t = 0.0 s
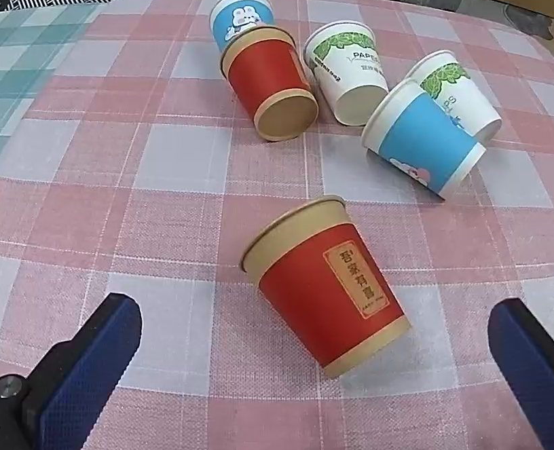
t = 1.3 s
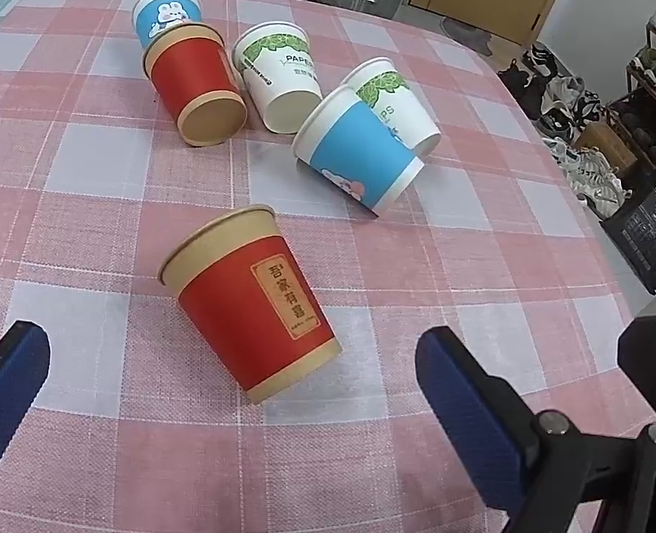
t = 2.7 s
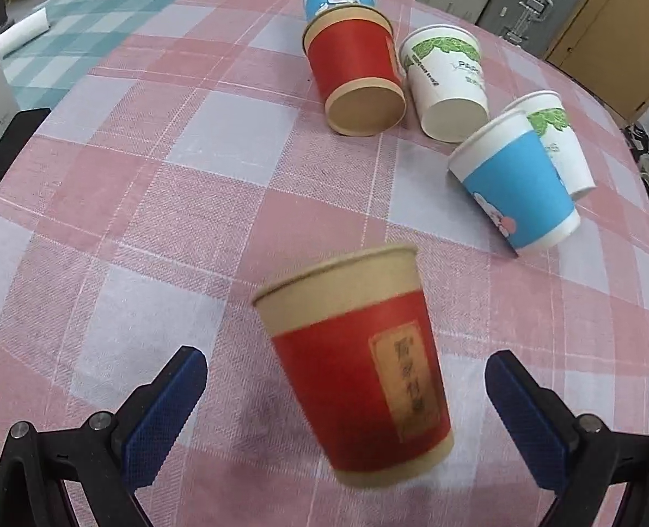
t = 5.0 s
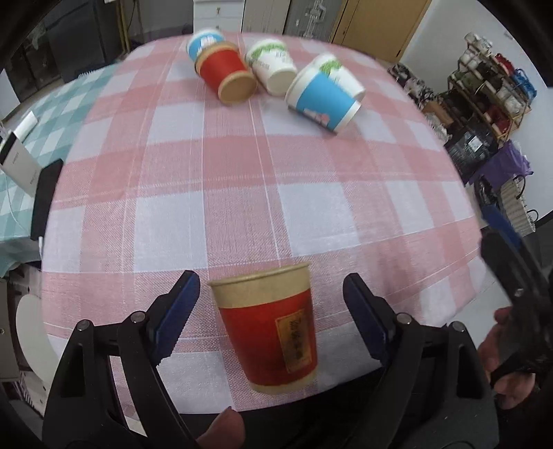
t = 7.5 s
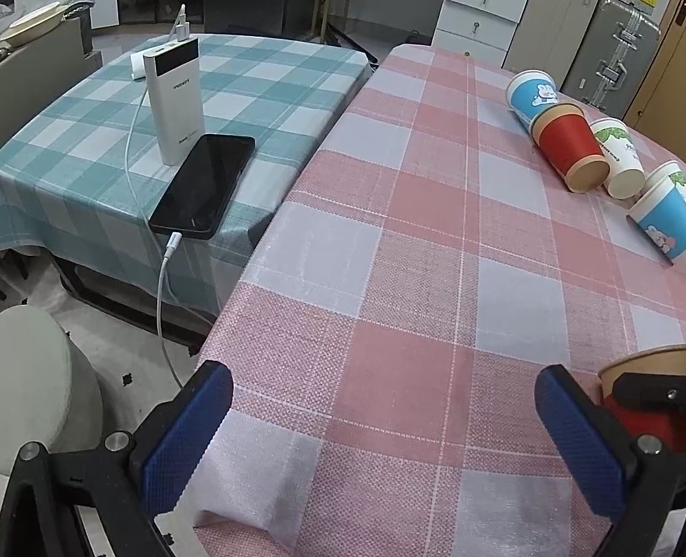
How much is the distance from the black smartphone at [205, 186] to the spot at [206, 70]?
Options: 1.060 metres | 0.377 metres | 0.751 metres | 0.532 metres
0.377 metres
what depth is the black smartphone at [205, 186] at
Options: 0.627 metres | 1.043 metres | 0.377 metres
0.377 metres
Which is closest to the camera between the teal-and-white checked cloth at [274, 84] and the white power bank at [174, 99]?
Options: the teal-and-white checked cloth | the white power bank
the white power bank
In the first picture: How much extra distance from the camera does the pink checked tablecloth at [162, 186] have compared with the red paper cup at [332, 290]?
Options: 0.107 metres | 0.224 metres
0.107 metres
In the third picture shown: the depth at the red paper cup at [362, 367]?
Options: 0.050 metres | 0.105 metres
0.105 metres
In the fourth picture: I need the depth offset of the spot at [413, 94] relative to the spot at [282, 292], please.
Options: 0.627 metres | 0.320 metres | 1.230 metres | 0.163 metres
1.230 metres
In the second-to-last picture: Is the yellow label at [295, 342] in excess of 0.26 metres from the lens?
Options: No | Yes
No
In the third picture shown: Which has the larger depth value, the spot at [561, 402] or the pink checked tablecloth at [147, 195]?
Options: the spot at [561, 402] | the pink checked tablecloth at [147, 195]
the pink checked tablecloth at [147, 195]
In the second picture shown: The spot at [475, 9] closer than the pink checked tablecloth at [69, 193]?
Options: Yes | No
No
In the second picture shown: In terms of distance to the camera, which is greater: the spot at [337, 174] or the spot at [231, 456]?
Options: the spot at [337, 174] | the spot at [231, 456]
the spot at [337, 174]
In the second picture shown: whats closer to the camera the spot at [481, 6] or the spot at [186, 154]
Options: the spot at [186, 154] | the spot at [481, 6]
the spot at [186, 154]
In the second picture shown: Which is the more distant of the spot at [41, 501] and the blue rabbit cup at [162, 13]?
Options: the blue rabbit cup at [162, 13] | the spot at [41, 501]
the blue rabbit cup at [162, 13]
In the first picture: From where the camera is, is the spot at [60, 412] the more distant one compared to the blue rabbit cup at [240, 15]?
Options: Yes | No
No
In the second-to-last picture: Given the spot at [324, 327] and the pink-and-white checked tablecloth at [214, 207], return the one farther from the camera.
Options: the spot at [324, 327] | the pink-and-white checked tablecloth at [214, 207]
the pink-and-white checked tablecloth at [214, 207]
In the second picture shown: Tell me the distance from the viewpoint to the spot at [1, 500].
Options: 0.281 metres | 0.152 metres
0.152 metres
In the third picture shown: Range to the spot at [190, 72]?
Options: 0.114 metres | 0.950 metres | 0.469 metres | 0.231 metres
0.231 metres
